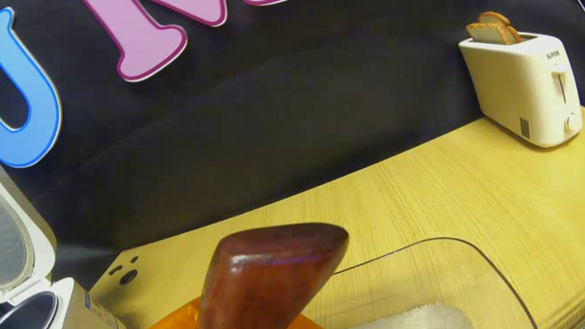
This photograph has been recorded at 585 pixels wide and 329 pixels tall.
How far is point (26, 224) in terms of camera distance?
21.9cm

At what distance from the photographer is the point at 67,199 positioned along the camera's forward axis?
43.0 cm

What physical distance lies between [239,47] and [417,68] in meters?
0.280

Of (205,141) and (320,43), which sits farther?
(205,141)

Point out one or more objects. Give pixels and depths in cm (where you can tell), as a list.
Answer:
- white toaster (525,85)
- clear container (477,257)
- table (450,195): 36.3 cm
- wooden spoon (266,283): 6.1 cm

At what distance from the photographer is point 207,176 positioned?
480 mm

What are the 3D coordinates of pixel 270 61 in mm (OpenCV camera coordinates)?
(-24, -164, 372)

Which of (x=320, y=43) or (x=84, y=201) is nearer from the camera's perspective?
(x=320, y=43)

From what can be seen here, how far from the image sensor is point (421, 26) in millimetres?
360

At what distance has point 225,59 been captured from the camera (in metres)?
0.359

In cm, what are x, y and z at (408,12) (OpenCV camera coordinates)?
(19.3, -25.5, 34.4)

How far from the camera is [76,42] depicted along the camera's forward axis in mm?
289

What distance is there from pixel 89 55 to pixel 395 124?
0.504 meters

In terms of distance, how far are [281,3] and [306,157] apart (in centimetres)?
28.0

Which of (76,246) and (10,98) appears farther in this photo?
(76,246)

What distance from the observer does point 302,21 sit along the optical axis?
34.1 cm

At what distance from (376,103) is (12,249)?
0.595m

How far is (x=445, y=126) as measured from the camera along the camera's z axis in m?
0.479
